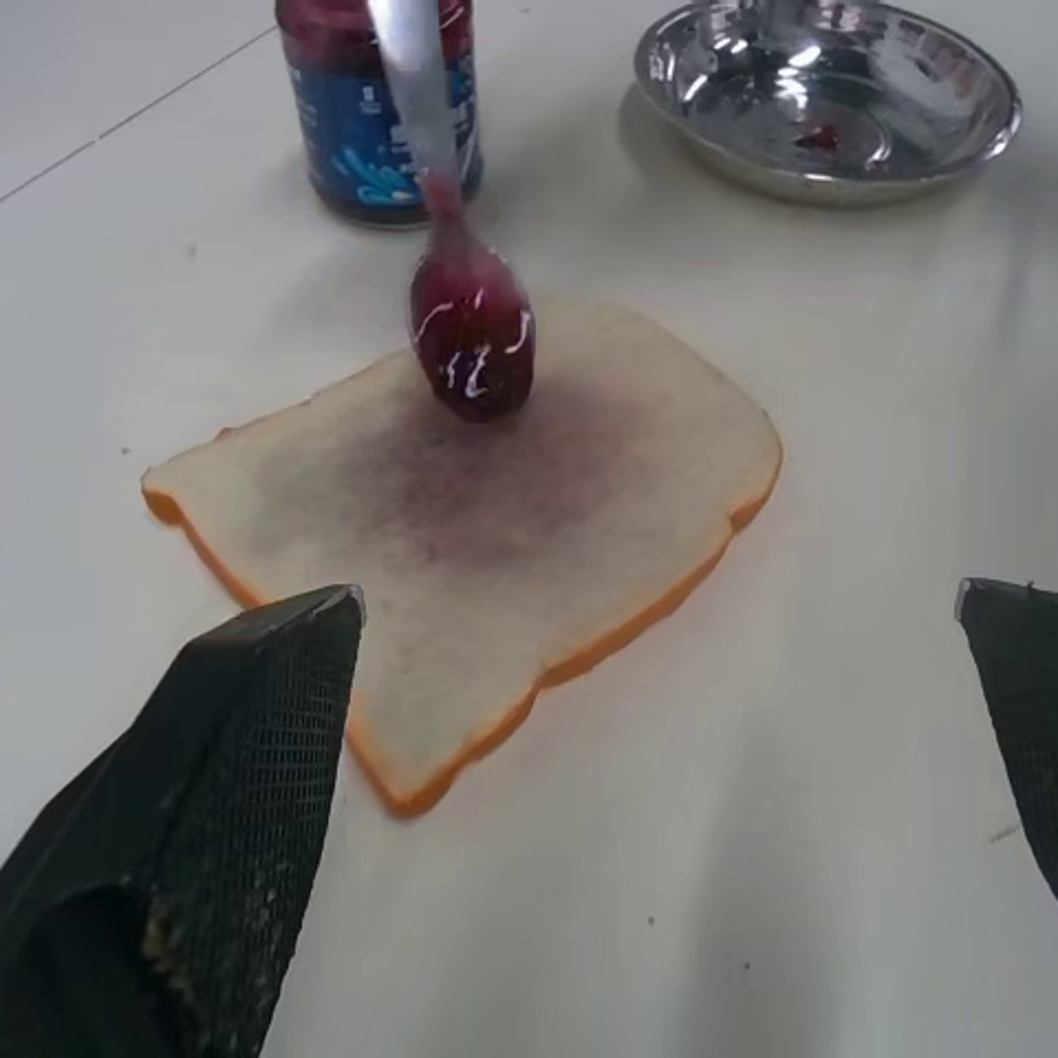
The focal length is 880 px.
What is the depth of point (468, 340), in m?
0.199
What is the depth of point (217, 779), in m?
0.065
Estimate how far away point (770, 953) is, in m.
0.154
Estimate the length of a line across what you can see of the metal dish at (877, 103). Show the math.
Real size ≈ 12.8 cm
Edge pixels: (646, 103), (1021, 103)
Size in pixels = 1021 - 646 = 375 px
